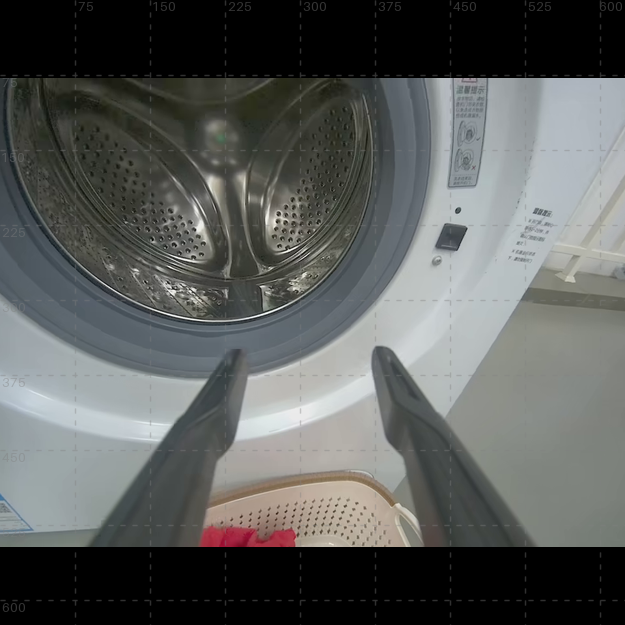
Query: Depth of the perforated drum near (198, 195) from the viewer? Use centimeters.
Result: 49.0 cm
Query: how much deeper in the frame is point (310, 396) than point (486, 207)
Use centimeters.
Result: 9.2 cm
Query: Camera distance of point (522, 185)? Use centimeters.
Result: 22.1 cm
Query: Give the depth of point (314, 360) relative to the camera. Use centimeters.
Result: 30.9 cm
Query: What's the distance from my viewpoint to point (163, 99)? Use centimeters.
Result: 39.2 cm
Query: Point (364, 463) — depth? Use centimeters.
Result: 40.5 cm
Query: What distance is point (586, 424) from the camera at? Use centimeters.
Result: 74.9 cm
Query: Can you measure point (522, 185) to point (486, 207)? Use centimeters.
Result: 2.7 cm
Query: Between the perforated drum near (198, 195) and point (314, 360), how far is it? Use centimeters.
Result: 34.3 cm
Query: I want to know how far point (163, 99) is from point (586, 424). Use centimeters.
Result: 105.9 cm
